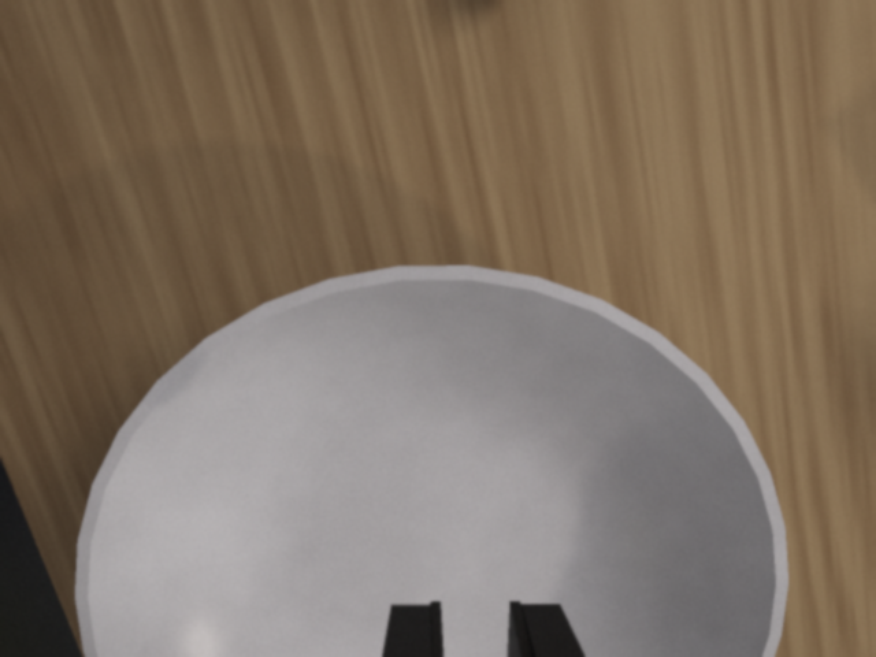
- Looking at the wrist feed, should the fingers be moved up or down to point at the point at x=638, y=100?
- Up
- Follow the gripper's pointing line: does it get within 50mm of the point at x=846, y=557?
- No
- For alignment with the bowl at x=431, y=482, what lateral step should the arm take?
- 6mm left
